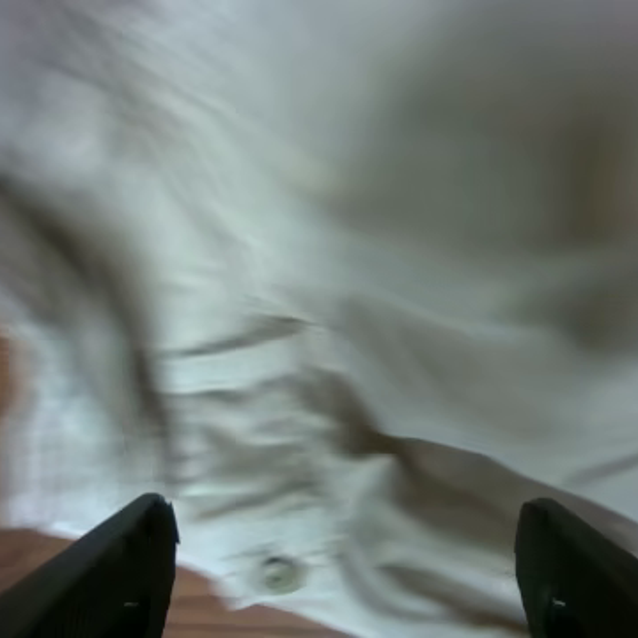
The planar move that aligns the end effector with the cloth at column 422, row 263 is 2.6 centimetres right and 0.6 centimetres up.
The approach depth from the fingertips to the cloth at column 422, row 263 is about 11.5 centimetres.
